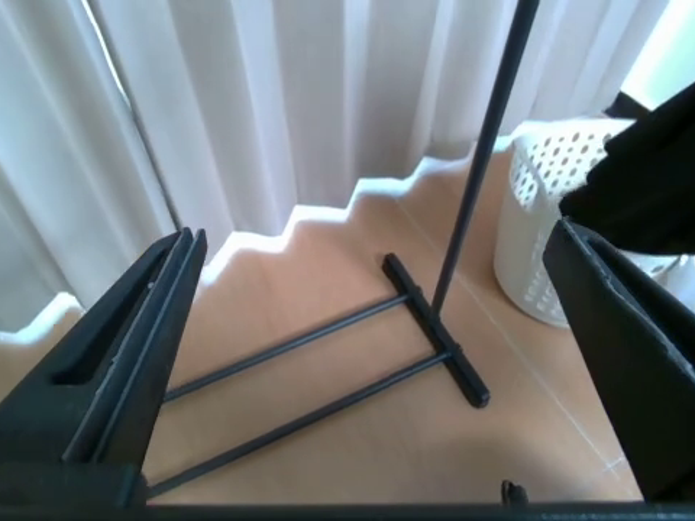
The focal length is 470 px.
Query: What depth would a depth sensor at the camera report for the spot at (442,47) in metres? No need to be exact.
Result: about 1.05 m
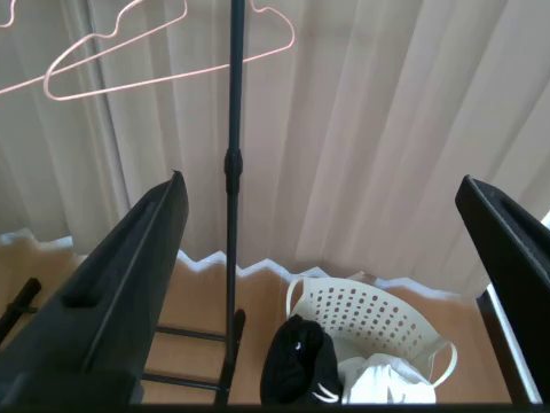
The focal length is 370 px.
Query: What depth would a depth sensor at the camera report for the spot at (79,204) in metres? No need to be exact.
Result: about 1.32 m
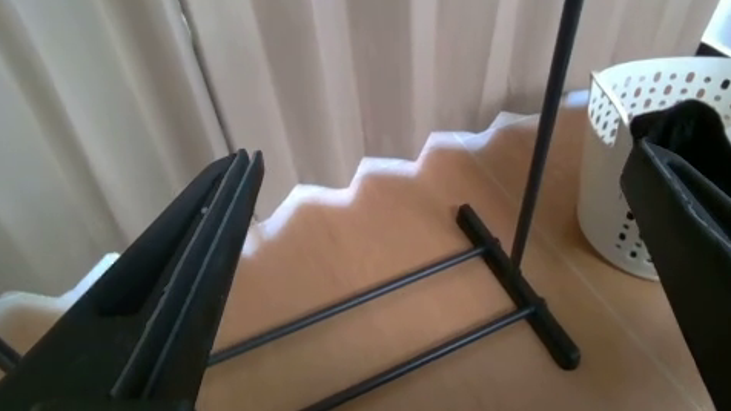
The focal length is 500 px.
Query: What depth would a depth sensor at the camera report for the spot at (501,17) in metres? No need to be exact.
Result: about 1.07 m
